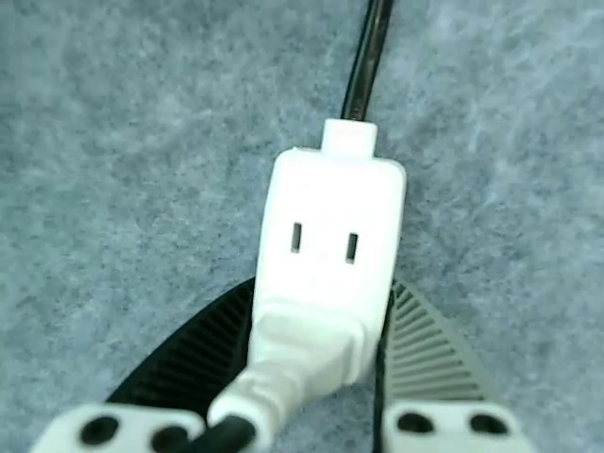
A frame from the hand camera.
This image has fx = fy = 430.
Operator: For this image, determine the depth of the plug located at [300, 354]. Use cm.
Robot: 8.8 cm
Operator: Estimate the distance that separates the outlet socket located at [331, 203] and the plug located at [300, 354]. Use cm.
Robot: 3.3 cm
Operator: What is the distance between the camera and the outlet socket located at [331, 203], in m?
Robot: 0.092 m
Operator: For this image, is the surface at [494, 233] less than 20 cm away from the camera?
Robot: yep
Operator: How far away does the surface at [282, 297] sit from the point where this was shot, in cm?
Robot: 9.9 cm
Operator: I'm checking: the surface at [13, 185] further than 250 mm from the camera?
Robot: nope
